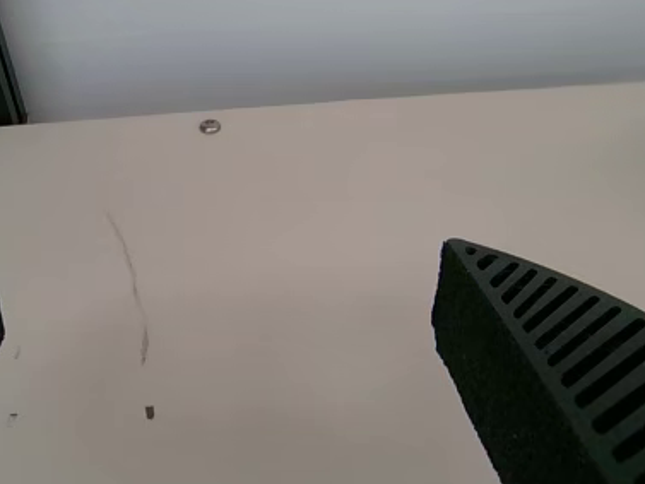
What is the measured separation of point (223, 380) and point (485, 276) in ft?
0.682

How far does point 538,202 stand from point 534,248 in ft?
0.129

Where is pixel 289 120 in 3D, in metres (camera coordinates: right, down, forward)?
(-0.022, -0.081, 0.446)

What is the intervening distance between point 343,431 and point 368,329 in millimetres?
57

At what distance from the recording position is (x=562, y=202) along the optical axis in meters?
0.402

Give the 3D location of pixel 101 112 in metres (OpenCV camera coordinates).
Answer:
(-0.161, -0.095, 0.475)

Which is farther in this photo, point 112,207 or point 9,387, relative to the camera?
point 112,207

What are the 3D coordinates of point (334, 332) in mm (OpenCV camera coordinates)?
(5, 44, 323)

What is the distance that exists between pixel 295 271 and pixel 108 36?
222 mm

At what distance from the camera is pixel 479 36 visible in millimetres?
502

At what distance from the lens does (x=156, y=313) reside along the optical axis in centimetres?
32.4

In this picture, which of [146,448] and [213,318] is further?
[213,318]

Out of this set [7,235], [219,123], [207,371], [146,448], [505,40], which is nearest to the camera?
[146,448]

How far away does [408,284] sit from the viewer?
34.8 cm

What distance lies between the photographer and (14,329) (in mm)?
311

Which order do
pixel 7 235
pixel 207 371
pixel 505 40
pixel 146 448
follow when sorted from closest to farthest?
pixel 146 448
pixel 207 371
pixel 7 235
pixel 505 40

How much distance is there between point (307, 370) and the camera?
0.306 m

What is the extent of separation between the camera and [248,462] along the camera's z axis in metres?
0.272

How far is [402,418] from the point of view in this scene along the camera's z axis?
0.293 m

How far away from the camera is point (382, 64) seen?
50.0 cm

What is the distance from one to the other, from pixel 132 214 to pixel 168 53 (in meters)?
0.144

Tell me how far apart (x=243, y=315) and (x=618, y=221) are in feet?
0.724

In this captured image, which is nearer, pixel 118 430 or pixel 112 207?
pixel 118 430
